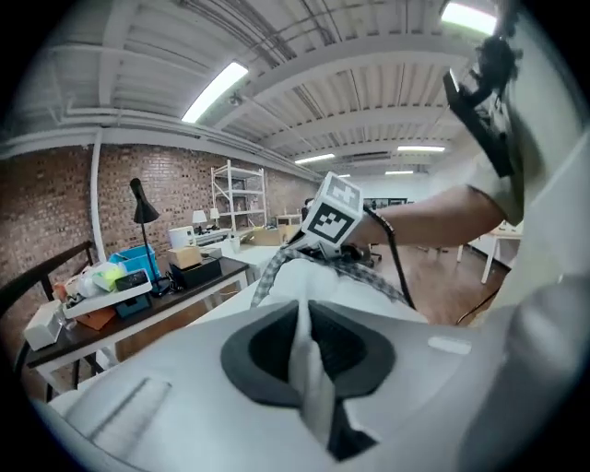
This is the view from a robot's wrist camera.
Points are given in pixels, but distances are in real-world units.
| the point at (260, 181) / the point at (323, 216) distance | 4.08 m. |
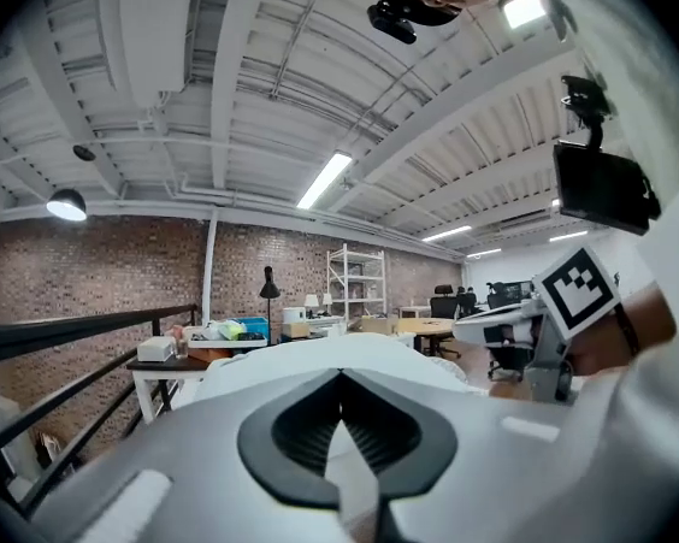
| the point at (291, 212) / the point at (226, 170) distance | 1.26 m. |
